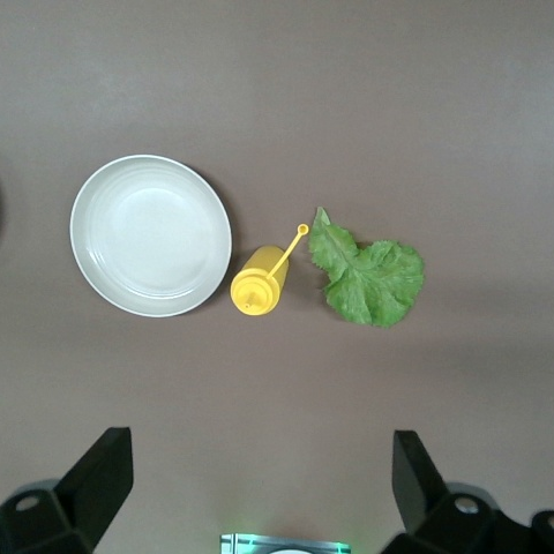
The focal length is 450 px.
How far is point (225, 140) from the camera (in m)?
0.53
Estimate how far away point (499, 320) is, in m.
0.57
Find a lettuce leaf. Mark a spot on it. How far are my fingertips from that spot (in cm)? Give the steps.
Where the fingertips would meet: at (266, 441), depth ≈ 16.4 cm
Lettuce leaf: at (376, 282), depth ≈ 54.6 cm
Forward = object depth - fingertip depth = 54.6 - 16.4 = 38.2 cm
Right of the fingertips ≈ 10.9 cm
Down from the fingertips ≈ -5.6 cm
Total distance = √(forward² + right² + down²) = √(38.2² + 10.9² + (-5.6)²) = 40.1 cm
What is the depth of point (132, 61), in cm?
51.2
